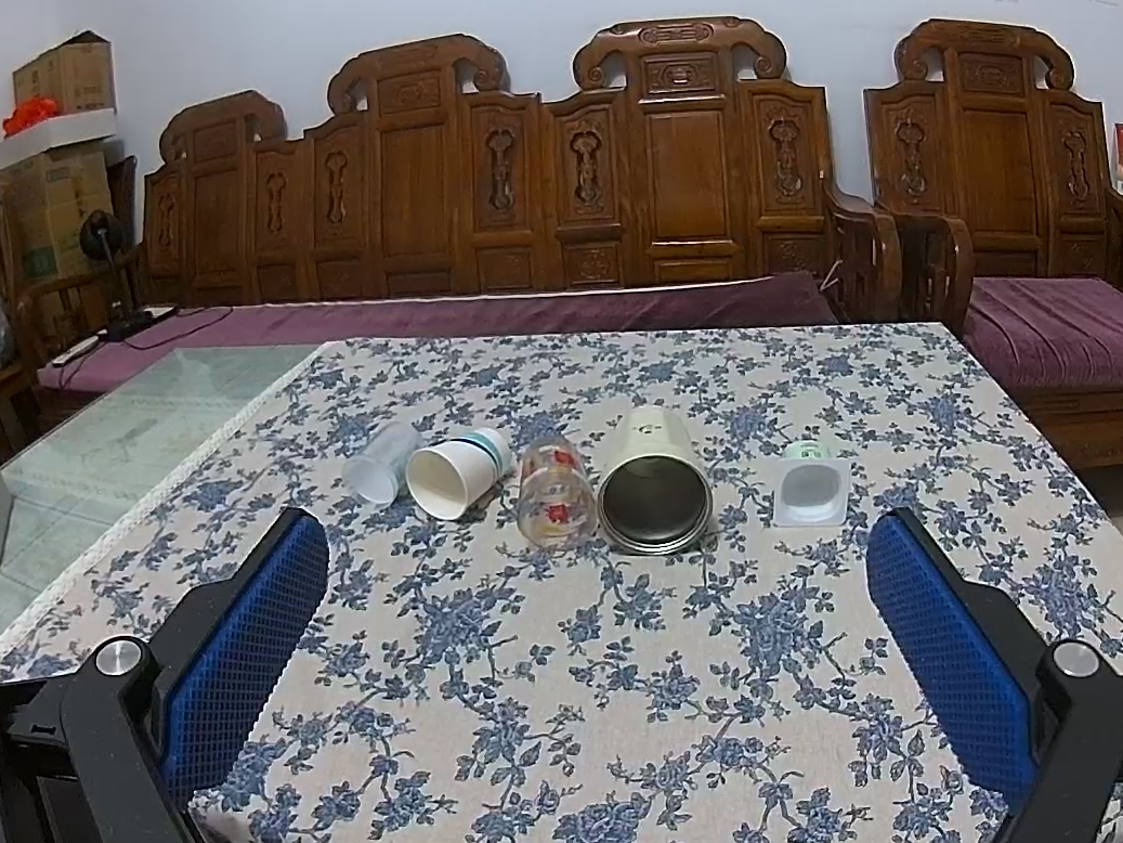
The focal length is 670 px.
Suppose the image is cut in two down the middle and only the right piece is saved. Is the small cup at <375, 469> in the saved piece?

no

What sign is the small cup at <375, 469>'s horizontal offset from centre if leftward counts as positive, positive or negative?

positive

